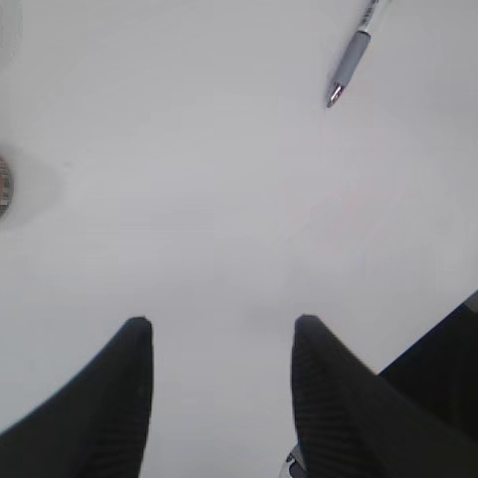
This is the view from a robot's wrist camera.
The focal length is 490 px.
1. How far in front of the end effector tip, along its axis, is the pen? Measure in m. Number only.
0.266
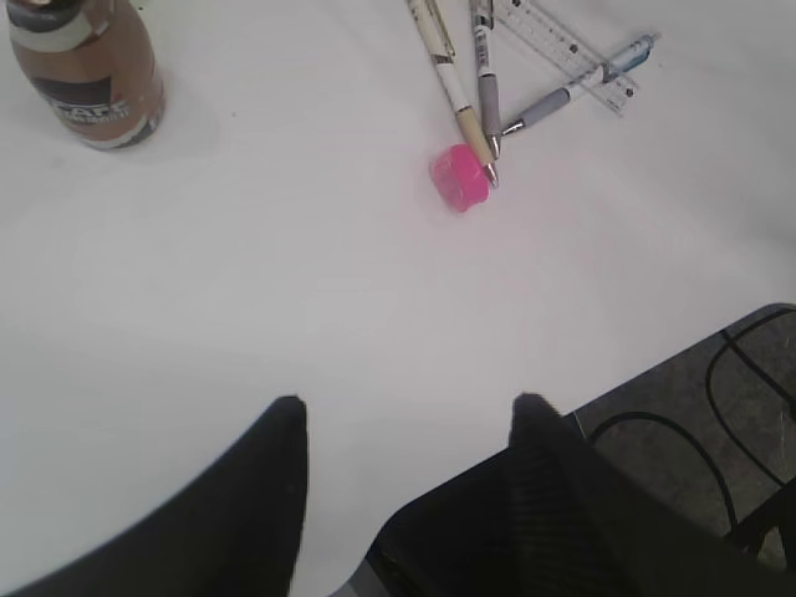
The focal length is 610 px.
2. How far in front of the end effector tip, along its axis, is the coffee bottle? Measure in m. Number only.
0.165
